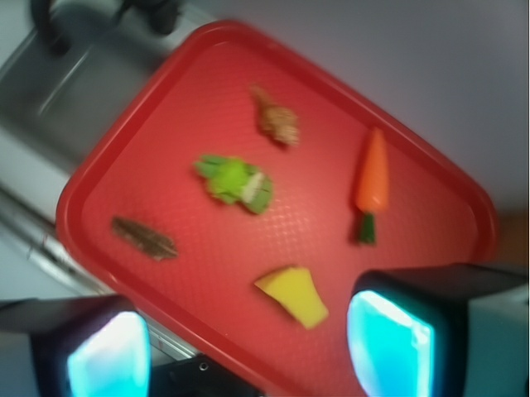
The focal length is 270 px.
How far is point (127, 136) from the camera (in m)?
0.259
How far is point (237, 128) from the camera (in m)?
0.277
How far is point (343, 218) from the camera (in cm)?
27.8
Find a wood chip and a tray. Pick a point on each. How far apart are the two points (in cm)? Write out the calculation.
Wood chip: at (145, 239), depth ≈ 24.1 cm
Tray: at (438, 248), depth ≈ 28.6 cm
Offset in the image plane ≈ 29.8 cm
Depth offset = 28.6 - 24.1 = 4.5 cm
Total distance = √(offset in the image plane² + depth offset²) = √(29.8² + 4.5²) = 30.1 cm
